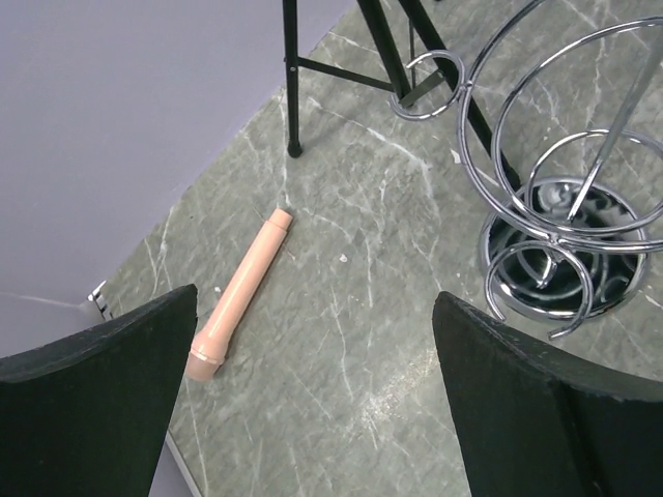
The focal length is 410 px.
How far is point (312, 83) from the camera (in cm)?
57.5
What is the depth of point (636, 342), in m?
0.358
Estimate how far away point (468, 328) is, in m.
0.112
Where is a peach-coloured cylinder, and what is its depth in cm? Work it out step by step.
Location: (243, 295)
Edge pixels: (194, 379), (279, 208)
Apparent span = √((279 - 194)² + (379 - 208)²) = 191 px
Physical span ≈ 23.4 cm
Depth = focal length × physical span / apparent span = 410 × 23.4 / 191 = 50.2 cm
